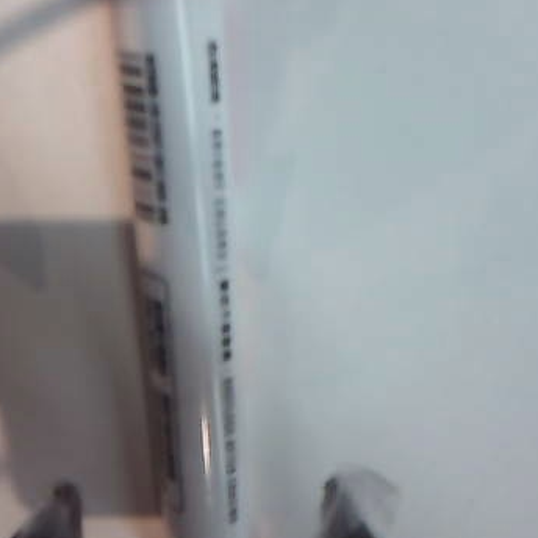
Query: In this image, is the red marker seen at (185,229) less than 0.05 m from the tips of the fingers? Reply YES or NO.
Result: YES.
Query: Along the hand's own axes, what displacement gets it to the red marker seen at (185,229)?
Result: Left 0.005 m, up 0.022 m and forward 0.029 m.
